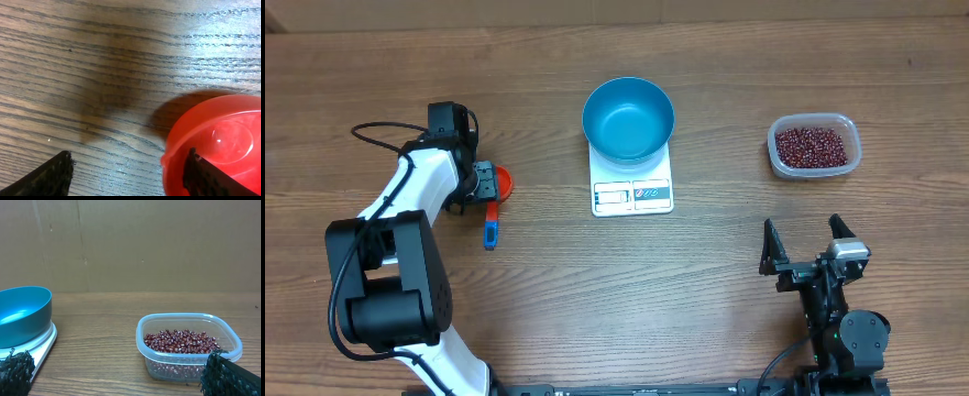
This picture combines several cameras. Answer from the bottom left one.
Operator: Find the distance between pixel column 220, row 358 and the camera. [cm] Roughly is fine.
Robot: 9 cm
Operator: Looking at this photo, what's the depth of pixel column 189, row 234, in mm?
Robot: 539 mm
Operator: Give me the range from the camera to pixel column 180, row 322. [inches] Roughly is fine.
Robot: 14 in
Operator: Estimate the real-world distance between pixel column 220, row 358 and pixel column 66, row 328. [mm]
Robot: 410 mm
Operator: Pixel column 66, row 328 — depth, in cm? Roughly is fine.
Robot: 44 cm
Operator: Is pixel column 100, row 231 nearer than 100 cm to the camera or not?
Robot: yes
